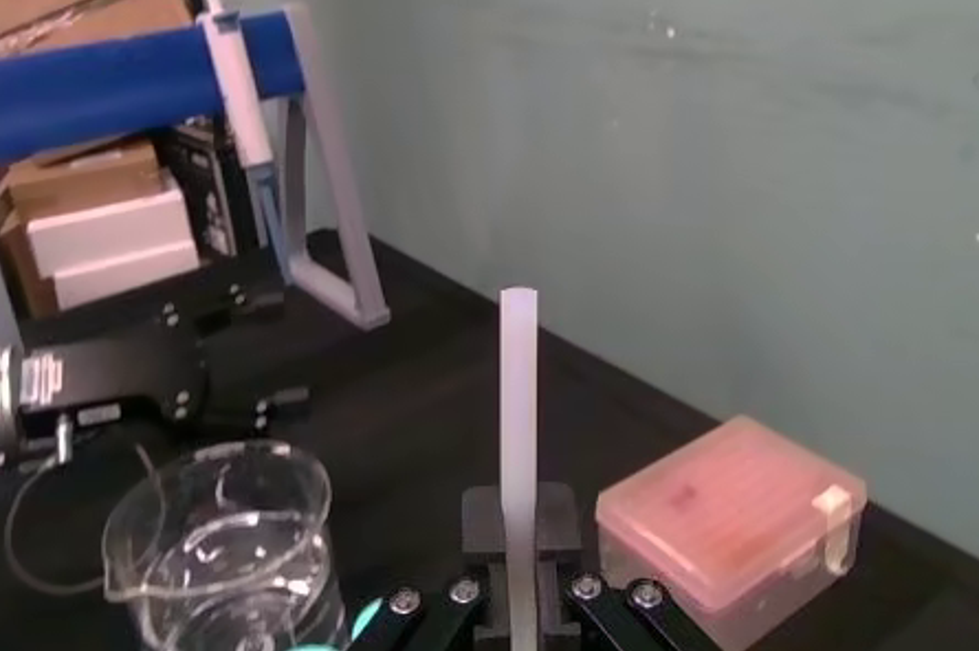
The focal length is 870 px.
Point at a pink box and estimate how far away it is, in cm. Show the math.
Position in the image: (738, 520)
Edge pixels: (640, 473), (828, 586)
Size in pixels = √((828 - 640)² + (586 - 473)²) = 219 px
Actual size ≈ 10.9 cm
Distance from the camera = focal length × actual size / size in pixels = 870 × 10.9 / 219 = 43.3 cm
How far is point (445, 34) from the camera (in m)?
1.21
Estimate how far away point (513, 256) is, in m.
1.23
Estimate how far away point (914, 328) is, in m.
0.76
